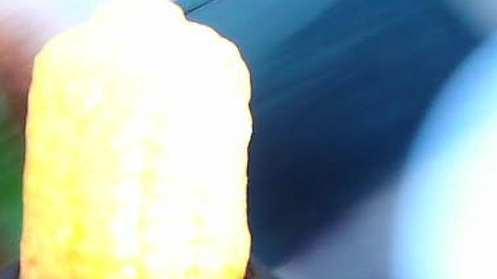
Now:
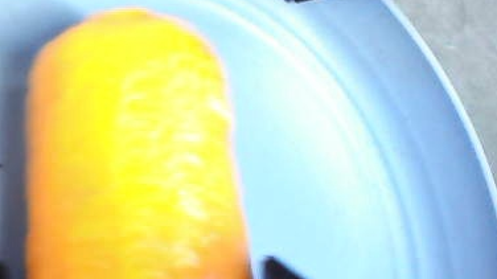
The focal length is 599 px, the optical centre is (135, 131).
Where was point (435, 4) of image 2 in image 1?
out of view
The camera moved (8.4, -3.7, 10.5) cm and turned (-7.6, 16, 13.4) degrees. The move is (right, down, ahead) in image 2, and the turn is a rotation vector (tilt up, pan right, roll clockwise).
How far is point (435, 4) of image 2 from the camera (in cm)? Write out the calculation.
Same point in image 1: out of view, so can't triangulate
Estimated depth ~ 37.0 cm
